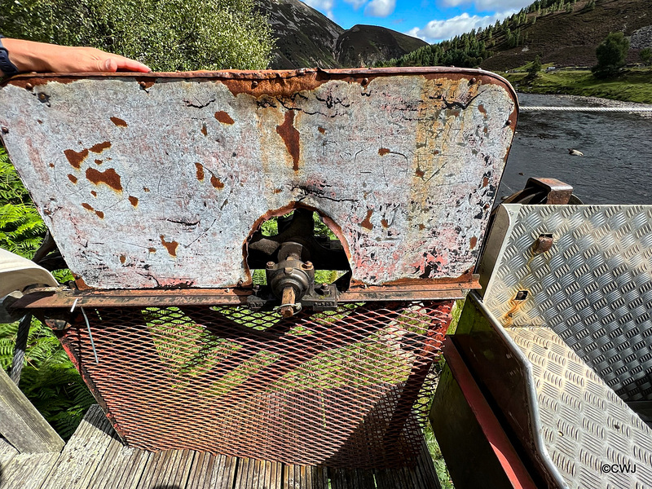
> Of the rusty wire mesh and the corroded metal edge located at <224, 296>, which has the smaller depth?
corroded metal edge
> Straight-line distance, the corroded metal edge located at <224, 296> to the rusty wire mesh located at <266, 379> (inches)? Leave out the unit.
9
> Please report the distance between the lens and the spot at pixel <39, 191>. In inches, please. Leave out the unit.
21
> For this image, is the camera closer to the spot at pixel <440, 320> or not, when compared with the spot at pixel <235, 152>? Yes or no?
no
> Could you work out the distance between the spot at pixel <235, 152> and the spot at pixel <165, 240> (inches)? Leave out the unit.
7
> What's the distance to the spot at pixel <165, 240> from the camera position (inches)? Leave out the unit.
23
